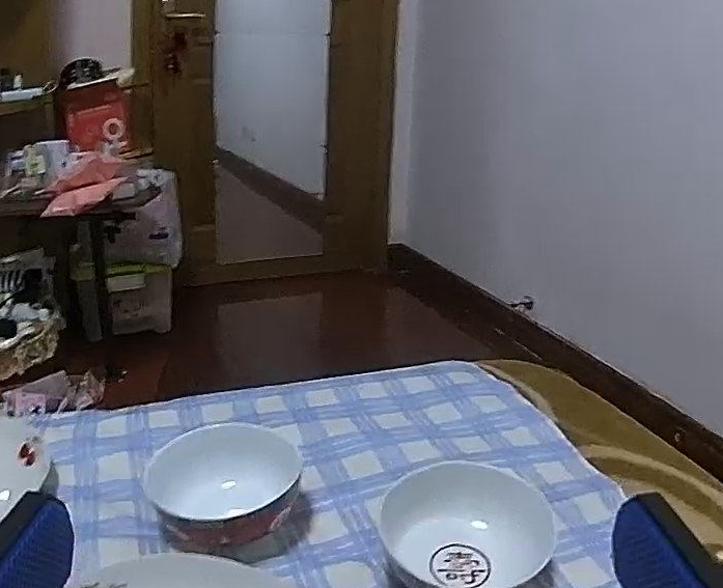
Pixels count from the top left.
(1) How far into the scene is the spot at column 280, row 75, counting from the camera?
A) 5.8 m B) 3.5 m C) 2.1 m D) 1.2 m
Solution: C) 2.1 m
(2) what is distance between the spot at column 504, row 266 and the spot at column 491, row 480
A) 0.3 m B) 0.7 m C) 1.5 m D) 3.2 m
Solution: C) 1.5 m
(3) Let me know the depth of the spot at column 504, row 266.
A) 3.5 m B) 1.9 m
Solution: B) 1.9 m
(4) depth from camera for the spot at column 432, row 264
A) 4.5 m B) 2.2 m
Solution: B) 2.2 m
